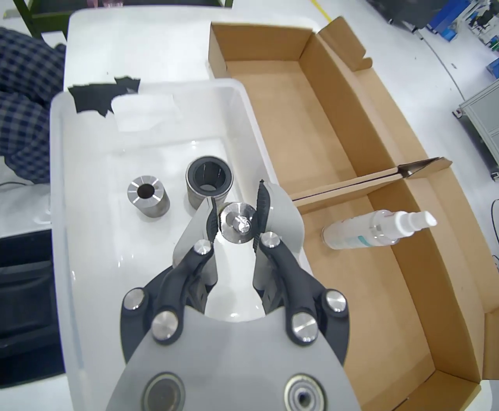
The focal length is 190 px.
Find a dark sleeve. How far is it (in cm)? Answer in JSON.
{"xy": [208, 183], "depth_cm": 24.1}
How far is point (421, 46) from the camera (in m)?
2.526
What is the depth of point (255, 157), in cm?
21.4
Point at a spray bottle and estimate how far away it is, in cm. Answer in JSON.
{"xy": [374, 229], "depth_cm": 19.6}
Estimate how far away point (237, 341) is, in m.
0.054
